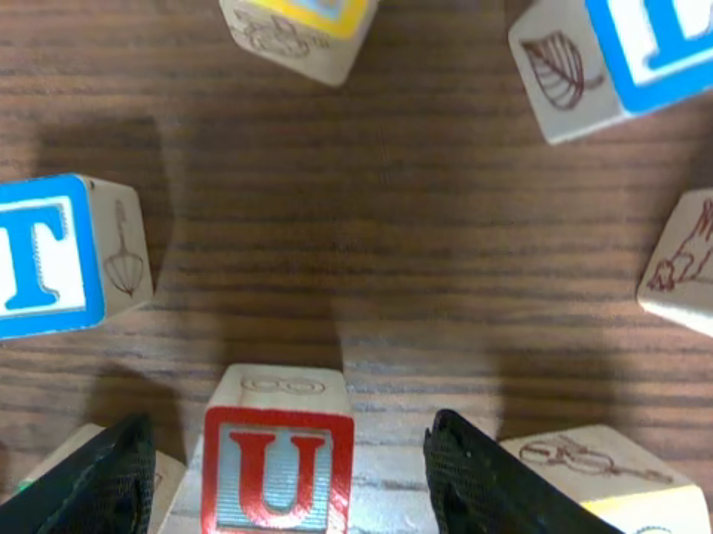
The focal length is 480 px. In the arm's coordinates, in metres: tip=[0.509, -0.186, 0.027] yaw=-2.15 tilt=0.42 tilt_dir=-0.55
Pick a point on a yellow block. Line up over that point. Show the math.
Yellow block: at (330, 22)
Going straight down, the gripper lands at: (280, 438)
Offset right in the image ≈ 0.008 m
Offset up in the image ≈ 0.079 m
Image right, in the arm's axes = (cos(yaw), sin(yaw)) = (cos(-2.15), sin(-2.15)) = (-0.547, -0.837)
Image up, in the arm's axes = (-sin(yaw), cos(yaw)) = (0.837, -0.547)
Move = offset right · image right + offset up · image up = 0.008 · (-0.547, -0.837) + 0.079 · (0.837, -0.547) = (0.062, -0.050) m
Target = tip + move = (0.509, -0.186) + (0.062, -0.050) = (0.571, -0.236) m
Distance to move = √(0.062² + (-0.050)²) = 0.080 m
Lined up already (within 0.02 m)? 0.080 ≥ 0.02, so no
